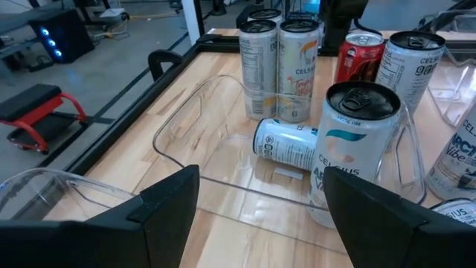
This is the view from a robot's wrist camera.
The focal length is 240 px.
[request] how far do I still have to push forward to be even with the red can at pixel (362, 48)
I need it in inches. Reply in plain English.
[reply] About 11.0 inches, forward only.
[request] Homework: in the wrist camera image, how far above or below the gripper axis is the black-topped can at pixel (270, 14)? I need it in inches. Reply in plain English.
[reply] Looks like 4.3 inches up.
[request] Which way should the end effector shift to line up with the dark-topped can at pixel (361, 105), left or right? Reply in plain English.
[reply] Easy: right.
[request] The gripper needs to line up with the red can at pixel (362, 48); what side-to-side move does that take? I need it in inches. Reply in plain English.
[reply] That's 6.6 inches to the right.
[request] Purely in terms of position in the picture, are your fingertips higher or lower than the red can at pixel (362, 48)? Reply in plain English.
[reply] In the picture, the fingertips appear lower than the red can at pixel (362, 48).
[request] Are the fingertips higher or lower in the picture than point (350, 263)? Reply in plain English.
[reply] In the picture, the fingertips appear higher than point (350, 263).
